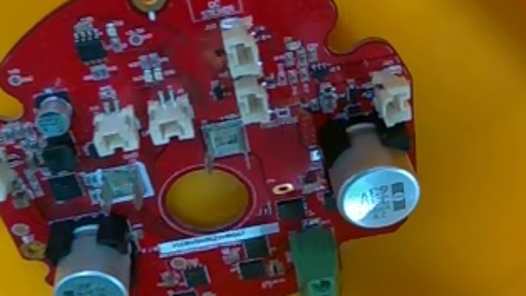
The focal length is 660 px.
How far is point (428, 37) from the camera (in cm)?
13.7
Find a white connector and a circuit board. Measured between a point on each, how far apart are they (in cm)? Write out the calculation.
White connector: pixel (391, 99), depth ≈ 12.7 cm
Circuit board: pixel (113, 99), depth ≈ 12.9 cm
Difference across the image ≈ 5.4 cm
Depth difference = 12.9 - 12.7 = 0.2 cm
Total distance = √(difference across the image² + depth difference²) = √(5.4² + 0.2²) = 5.4 cm
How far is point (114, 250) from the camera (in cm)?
14.1
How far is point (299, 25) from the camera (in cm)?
12.3
